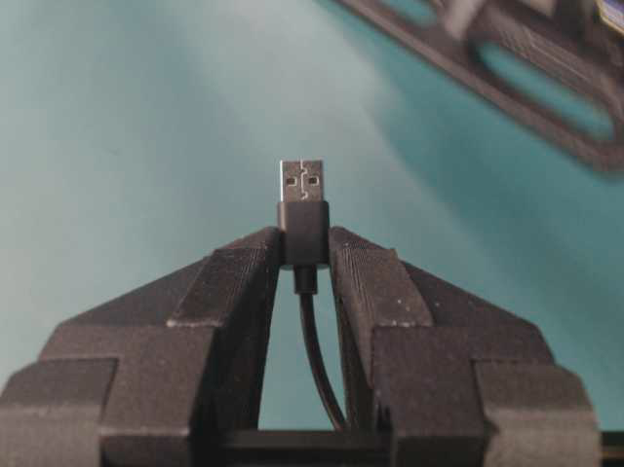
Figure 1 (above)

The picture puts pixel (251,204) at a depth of 0.28 metres.
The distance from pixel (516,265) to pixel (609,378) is 0.05 metres.
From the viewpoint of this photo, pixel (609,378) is 0.22 metres away.
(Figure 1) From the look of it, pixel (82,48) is 0.33 metres from the camera.
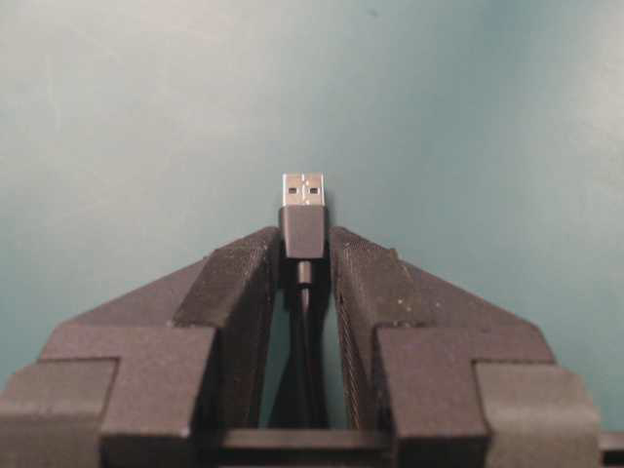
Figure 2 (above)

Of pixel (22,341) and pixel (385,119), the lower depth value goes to pixel (22,341).
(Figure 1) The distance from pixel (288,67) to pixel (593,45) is 0.14 metres.
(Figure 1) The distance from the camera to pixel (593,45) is 0.24 metres.
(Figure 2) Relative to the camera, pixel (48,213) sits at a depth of 0.17 metres.
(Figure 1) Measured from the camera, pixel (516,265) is 0.25 metres away.
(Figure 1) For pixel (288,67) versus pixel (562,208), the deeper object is pixel (288,67).
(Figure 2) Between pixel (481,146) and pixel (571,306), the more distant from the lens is pixel (481,146).
